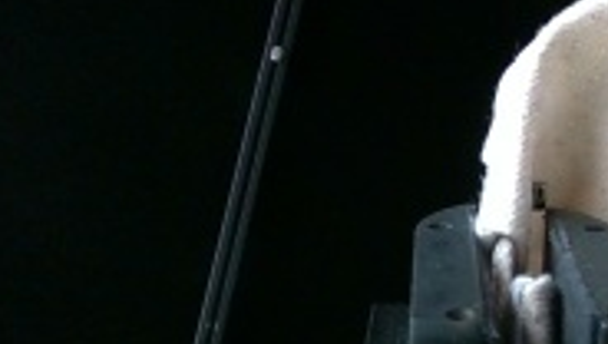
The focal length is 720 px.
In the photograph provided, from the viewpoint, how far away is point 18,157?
115.9 cm

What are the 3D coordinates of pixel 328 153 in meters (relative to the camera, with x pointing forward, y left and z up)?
(1.225, -0.046, 0.030)

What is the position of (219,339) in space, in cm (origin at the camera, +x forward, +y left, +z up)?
(118.4, 13.0, -26.8)

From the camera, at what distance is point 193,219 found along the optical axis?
118.7 centimetres

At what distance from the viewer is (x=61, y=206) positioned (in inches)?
45.94

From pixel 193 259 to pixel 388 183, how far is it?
34.4 centimetres

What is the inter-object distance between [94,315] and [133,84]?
1.181 ft

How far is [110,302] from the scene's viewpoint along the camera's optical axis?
117.7 cm

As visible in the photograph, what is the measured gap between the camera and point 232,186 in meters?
1.188

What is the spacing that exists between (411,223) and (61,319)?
0.573 metres

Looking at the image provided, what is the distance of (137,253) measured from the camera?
1180 mm

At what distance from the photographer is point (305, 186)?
1219 millimetres

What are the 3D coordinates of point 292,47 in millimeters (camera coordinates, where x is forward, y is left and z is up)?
(1212, 13, 200)

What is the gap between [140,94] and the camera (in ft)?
3.858

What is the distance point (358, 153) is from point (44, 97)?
0.479 meters

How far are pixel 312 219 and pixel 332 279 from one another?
10.7 cm

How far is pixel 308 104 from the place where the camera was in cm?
121.8

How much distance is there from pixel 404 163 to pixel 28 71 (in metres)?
0.590
